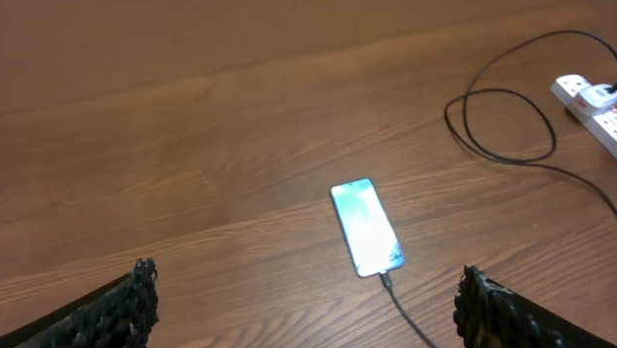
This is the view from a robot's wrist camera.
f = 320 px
**I want the one farther from the camera, pixel column 395, row 15 or pixel column 166, row 165.**
Looks like pixel column 395, row 15.

**distance from camera to pixel column 287, row 193, in centimeters?**
Somewhere near 56.1 cm.

**Guess how far pixel column 430, row 267 is from the lens. Measure in centimeters.**
Maybe 48.8 cm.

**i need the depth for pixel column 184, row 194
Measure in centimeters.**
Pixel column 184, row 194 sits about 56.7 cm away.

**distance from camera to pixel column 92, row 233, in centimeters?**
About 53.6 cm.

**Depth estimate for pixel column 409, row 124, please. Measure in centimeters.**
Pixel column 409, row 124 sits about 63.1 cm away.

